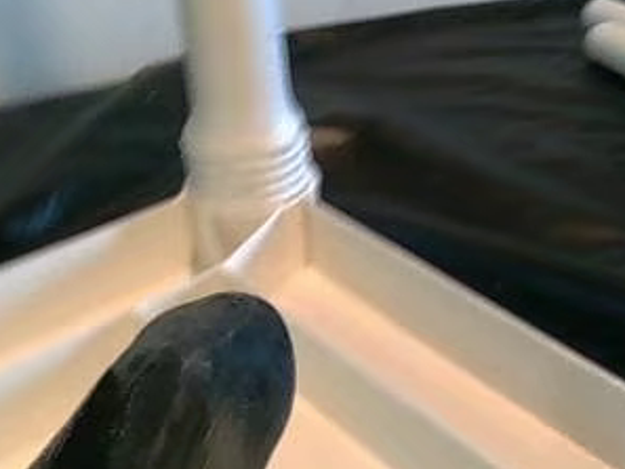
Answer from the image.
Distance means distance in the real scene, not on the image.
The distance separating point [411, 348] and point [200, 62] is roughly 13 centimeters.
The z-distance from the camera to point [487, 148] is 49 centimeters.
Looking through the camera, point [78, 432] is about 7 centimeters away.
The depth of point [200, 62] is 30 centimeters.
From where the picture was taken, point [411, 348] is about 31 centimeters away.
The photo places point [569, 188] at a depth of 44 centimeters.
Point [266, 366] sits 9 centimeters from the camera.
